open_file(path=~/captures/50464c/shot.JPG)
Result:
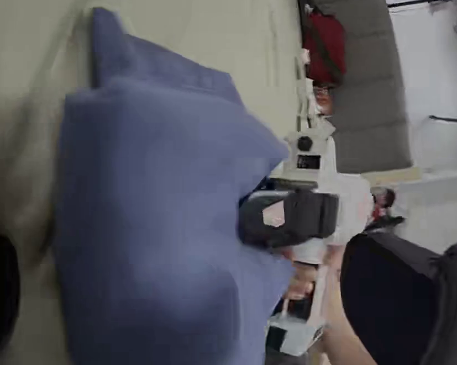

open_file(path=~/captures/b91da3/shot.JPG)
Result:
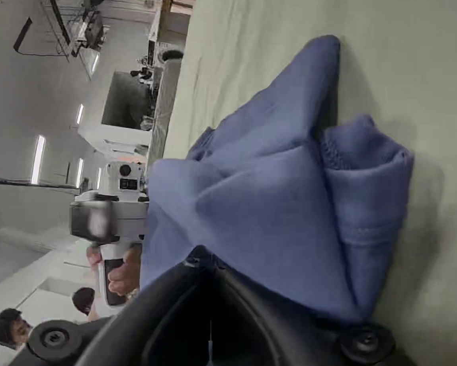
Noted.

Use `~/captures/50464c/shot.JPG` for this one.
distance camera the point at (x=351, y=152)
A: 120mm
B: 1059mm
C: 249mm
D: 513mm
B
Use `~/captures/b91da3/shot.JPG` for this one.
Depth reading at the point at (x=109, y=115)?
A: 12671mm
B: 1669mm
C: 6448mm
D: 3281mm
C
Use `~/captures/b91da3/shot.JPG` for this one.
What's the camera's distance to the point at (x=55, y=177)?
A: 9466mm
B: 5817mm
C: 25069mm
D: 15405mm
B
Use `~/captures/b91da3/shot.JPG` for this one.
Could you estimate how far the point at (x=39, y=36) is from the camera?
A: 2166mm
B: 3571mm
B
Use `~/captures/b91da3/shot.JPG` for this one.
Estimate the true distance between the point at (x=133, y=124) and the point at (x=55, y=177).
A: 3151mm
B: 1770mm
A
